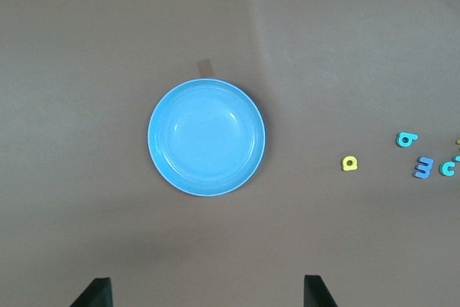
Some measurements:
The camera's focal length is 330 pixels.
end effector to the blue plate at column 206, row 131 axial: 405 millimetres
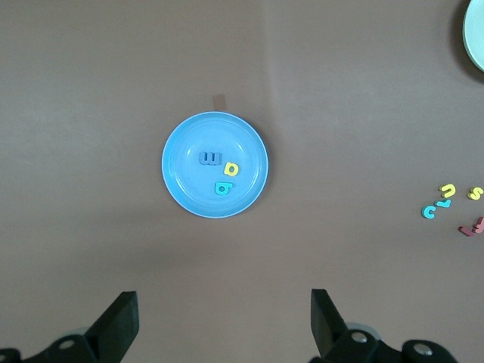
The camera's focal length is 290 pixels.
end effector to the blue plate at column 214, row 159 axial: 403 millimetres
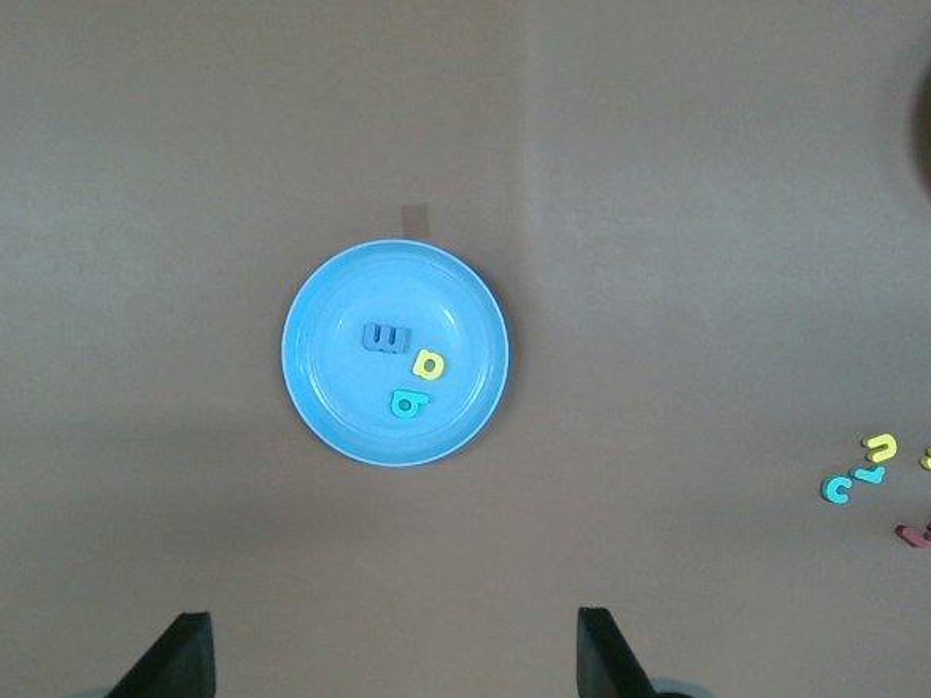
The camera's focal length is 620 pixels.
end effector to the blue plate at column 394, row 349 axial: 394 millimetres
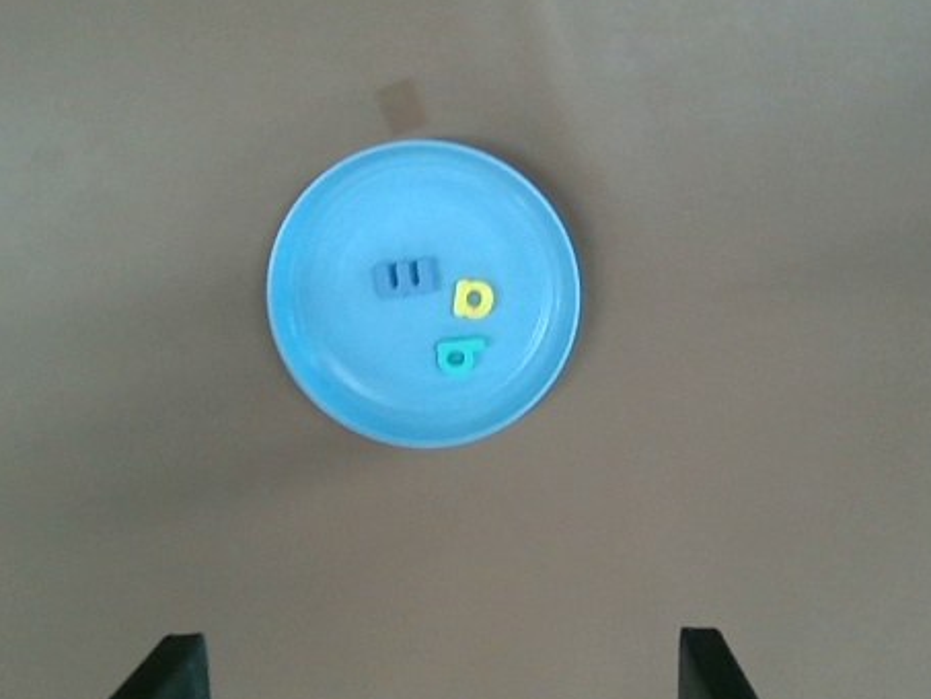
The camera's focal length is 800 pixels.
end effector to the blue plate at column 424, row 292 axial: 361 millimetres
